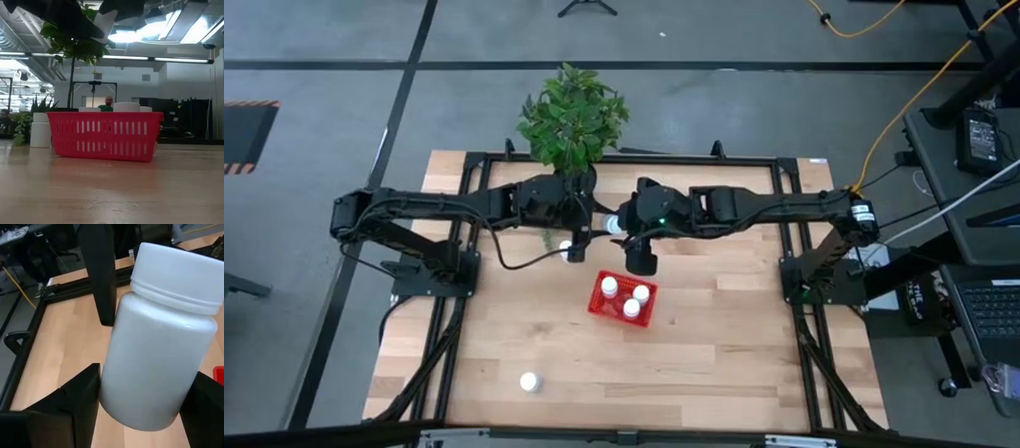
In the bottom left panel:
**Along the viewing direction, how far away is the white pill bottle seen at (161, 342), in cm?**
7.2 cm

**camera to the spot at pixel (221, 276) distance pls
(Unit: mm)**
68 mm

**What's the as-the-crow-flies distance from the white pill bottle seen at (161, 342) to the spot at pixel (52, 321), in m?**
0.568 m

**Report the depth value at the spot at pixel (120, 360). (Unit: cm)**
8.3 cm

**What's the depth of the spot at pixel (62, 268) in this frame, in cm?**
298.9 cm

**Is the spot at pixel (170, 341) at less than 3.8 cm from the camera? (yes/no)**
no

